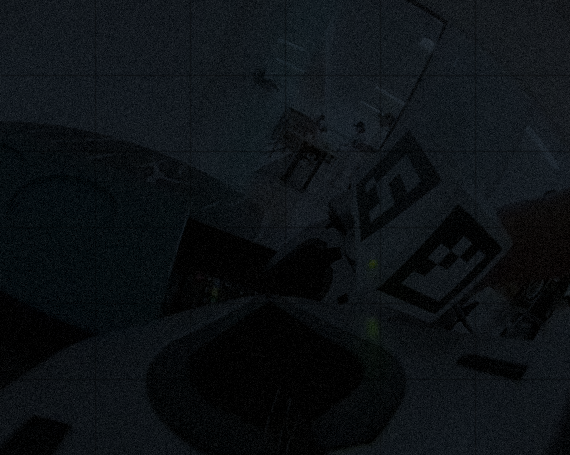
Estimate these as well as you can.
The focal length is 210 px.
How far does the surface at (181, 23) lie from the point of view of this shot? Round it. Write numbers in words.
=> Thirty-seven centimetres.
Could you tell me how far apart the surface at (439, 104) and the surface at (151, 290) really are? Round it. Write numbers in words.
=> Two hundred three centimetres.
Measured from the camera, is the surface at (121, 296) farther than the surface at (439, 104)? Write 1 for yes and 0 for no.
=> 0
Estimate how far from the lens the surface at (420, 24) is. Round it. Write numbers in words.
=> One hundred nine centimetres.
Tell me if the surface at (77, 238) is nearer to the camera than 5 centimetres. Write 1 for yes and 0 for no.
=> 0
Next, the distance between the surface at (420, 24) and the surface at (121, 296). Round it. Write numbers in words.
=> Two hundred twenty-eight centimetres.
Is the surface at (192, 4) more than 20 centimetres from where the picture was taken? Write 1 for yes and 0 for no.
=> 1
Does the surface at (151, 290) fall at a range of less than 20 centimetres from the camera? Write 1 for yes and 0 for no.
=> 1
